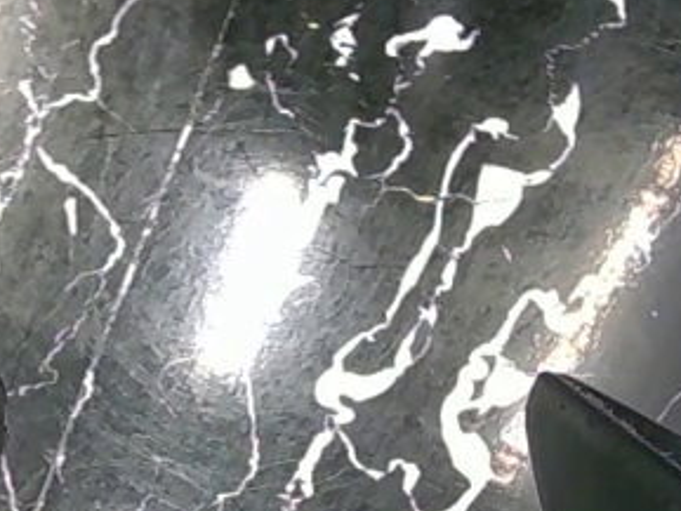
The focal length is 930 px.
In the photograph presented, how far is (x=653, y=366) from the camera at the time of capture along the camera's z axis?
289 mm

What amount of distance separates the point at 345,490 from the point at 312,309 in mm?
66

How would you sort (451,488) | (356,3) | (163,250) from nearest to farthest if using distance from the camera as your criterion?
(356,3) < (163,250) < (451,488)

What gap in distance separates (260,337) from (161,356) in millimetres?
32

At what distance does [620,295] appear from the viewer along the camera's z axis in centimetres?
28.0

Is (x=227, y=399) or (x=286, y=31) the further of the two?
(x=227, y=399)

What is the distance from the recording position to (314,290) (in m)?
0.278

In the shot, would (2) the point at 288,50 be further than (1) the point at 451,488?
No

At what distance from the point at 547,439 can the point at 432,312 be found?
0.137 m

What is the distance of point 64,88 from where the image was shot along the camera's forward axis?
255mm

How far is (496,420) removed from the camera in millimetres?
295

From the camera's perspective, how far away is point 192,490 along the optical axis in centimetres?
30.3

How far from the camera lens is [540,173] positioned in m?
0.267

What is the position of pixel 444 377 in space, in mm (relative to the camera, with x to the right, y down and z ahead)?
(32, 38, 289)

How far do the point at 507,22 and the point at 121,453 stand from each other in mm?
179

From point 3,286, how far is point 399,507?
0.481 ft

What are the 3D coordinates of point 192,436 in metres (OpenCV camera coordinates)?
(-0.048, 0.059, 0.296)

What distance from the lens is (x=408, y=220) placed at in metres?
0.271

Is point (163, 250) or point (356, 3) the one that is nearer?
point (356, 3)

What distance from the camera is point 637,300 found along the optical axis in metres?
0.281

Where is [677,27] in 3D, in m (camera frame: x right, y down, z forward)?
(0.089, -0.061, 0.253)

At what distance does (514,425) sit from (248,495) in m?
0.090

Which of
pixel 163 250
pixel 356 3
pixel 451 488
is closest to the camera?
pixel 356 3
